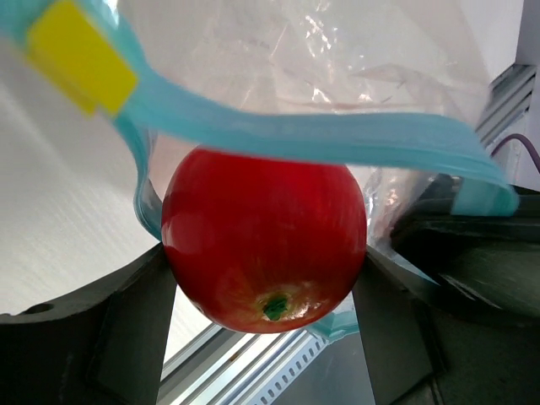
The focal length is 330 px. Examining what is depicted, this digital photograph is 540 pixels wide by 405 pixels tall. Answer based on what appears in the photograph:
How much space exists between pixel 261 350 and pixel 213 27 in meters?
0.296

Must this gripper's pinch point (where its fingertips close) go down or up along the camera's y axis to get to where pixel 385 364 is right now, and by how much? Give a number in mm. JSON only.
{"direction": "down", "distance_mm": 29}

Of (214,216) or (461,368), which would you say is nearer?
(461,368)

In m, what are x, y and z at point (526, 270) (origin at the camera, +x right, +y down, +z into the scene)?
(0.061, 0.015, 0.077)

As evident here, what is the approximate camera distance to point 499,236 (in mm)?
76

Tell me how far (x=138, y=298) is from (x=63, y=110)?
0.125 metres

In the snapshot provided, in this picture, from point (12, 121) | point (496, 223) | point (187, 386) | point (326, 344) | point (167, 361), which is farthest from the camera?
point (326, 344)

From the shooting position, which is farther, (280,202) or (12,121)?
(12,121)

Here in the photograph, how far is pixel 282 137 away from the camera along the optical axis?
0.083m

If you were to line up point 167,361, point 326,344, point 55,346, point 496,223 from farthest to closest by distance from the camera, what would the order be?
1. point 326,344
2. point 167,361
3. point 496,223
4. point 55,346

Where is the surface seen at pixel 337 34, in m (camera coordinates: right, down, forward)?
(0.052, -0.134, 0.256)

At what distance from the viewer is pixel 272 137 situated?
0.083 m

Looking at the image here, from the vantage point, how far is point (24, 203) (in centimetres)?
17.0

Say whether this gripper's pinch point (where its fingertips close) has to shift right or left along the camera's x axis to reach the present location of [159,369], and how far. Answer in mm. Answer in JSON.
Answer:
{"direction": "left", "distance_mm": 37}

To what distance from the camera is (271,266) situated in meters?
0.099

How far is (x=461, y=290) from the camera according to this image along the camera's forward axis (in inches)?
3.54

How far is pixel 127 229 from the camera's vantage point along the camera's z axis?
0.687 ft

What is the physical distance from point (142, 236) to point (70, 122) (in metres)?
0.081

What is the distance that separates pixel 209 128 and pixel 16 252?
159 millimetres

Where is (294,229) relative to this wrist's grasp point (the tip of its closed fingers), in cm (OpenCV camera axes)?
(0.9, -1.2, -5.3)

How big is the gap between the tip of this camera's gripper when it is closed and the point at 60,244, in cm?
12.6

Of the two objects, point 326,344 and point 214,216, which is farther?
point 326,344

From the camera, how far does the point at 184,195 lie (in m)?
0.102

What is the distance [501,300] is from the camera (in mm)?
86

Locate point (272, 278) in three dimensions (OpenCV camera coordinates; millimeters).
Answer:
(0, 22, 102)

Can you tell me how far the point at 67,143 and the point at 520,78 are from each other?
2.080ft

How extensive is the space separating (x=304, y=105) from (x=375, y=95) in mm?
93
